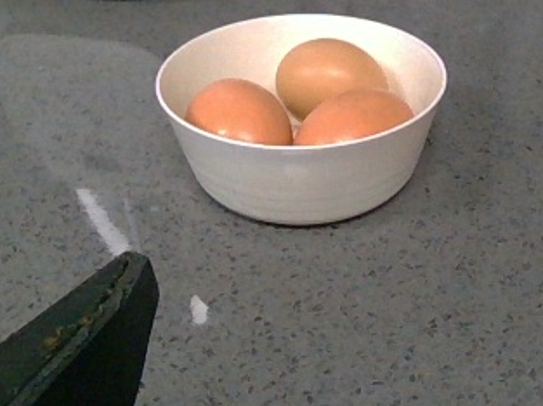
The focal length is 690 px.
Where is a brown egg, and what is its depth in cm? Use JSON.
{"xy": [235, 110], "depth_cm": 27.0}
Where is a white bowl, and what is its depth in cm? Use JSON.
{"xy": [276, 184], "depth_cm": 25.0}
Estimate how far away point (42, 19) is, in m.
0.447
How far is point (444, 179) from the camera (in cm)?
30.4
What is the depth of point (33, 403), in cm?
7.0
